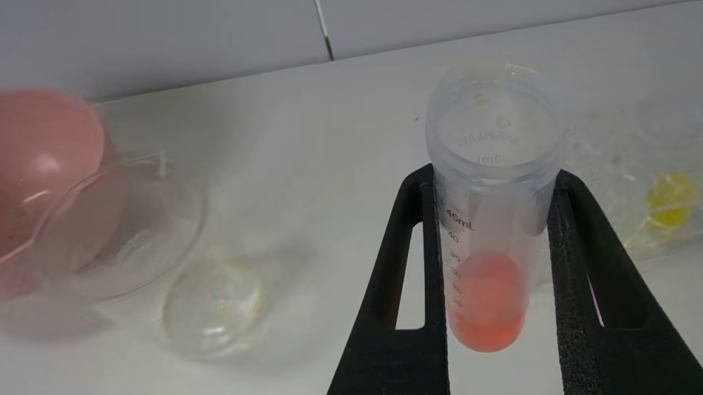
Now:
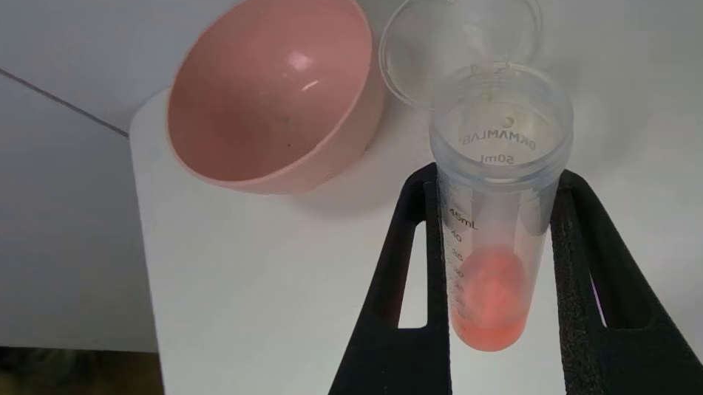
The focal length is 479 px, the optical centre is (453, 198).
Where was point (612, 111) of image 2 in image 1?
[324, 310]
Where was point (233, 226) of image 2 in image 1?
out of view
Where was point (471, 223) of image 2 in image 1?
moved
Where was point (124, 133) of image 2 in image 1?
out of view
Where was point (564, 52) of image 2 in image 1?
[312, 237]
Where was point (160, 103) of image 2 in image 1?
out of view
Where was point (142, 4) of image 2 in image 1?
out of view
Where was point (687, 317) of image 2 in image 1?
out of view
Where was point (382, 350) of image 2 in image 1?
on the gripper
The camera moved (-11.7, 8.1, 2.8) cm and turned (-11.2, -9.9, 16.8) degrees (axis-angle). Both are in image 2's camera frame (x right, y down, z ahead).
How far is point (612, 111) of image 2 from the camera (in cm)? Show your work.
In image 1: (324, 310)
Lens distortion: small
Corrected for the turn = (324, 310) rotated by (11.2, 9.9, -16.8) degrees = (433, 233)
Shift in x = 433 − 612 = -179 px
Pixels from centre = 433 − 453 = -20 px
Depth = (focal length × move right − pixels from centre × move ahead) / shift = (479 × (-11.7) − (-20) × 2.8) / (-179) = (-5604.3 − (-56)) / (-179) = -5548.3 / (-179) = 31.0 cm
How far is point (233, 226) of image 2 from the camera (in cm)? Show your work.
In image 1: out of view, so can't triangulate
Depth by eye ≈ 36.9 cm
